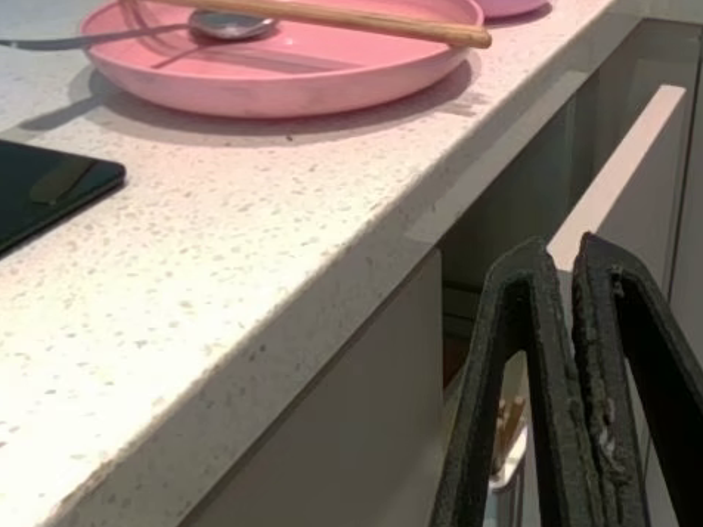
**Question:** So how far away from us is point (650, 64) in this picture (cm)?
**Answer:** Point (650, 64) appears at a camera distance of 76.0 cm.

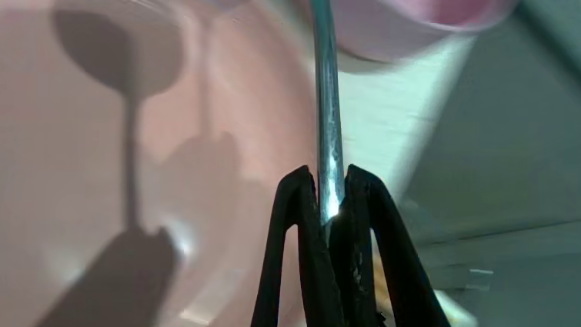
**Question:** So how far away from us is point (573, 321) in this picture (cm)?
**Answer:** Point (573, 321) appears at a camera distance of 50.0 cm.

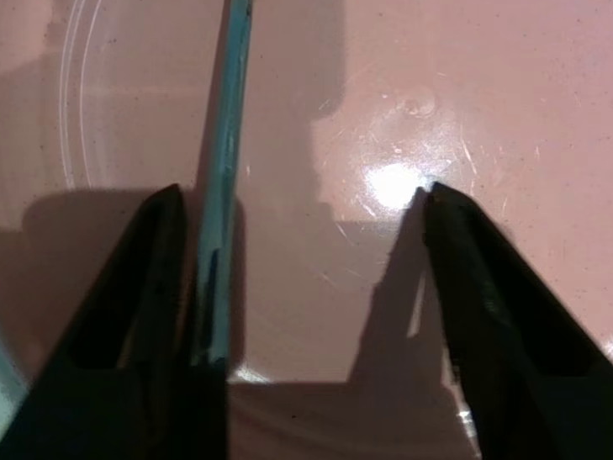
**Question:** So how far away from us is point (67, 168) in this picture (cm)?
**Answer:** Point (67, 168) appears at a camera distance of 12.5 cm.

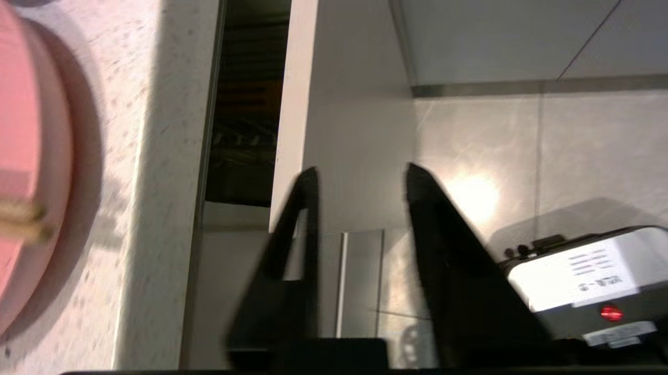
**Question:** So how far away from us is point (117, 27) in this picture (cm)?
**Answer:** Point (117, 27) appears at a camera distance of 19.5 cm.

